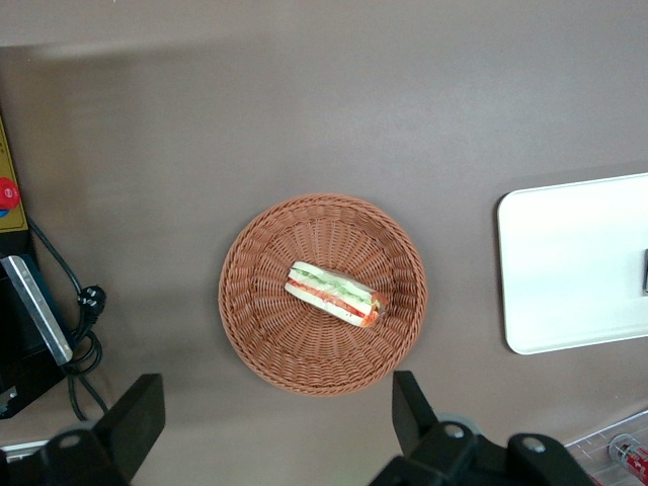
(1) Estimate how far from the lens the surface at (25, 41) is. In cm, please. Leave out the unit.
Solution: 54.0
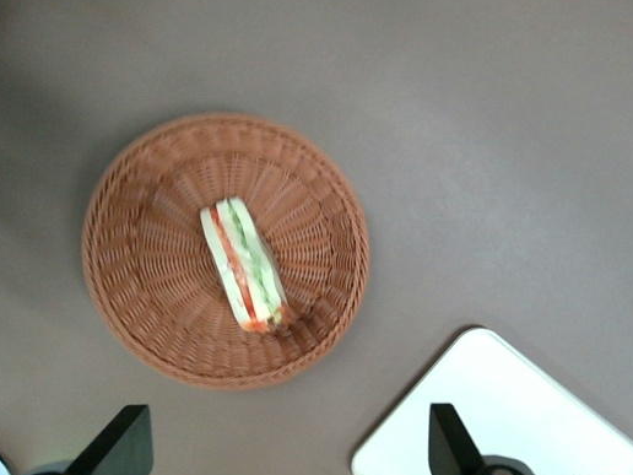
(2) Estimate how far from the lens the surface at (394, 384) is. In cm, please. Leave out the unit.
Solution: 59.6
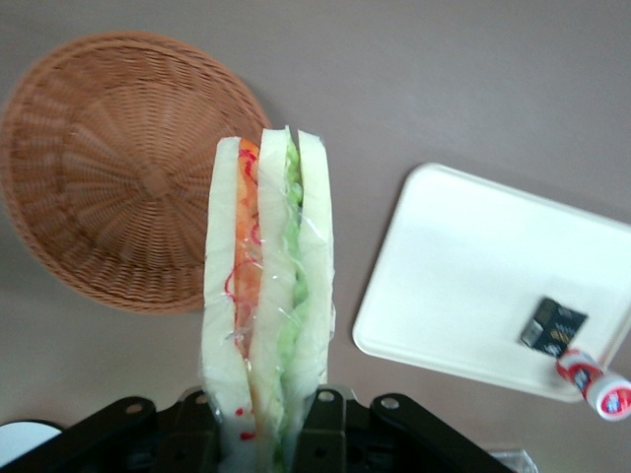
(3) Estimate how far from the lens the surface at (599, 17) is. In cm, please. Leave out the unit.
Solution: 42.7
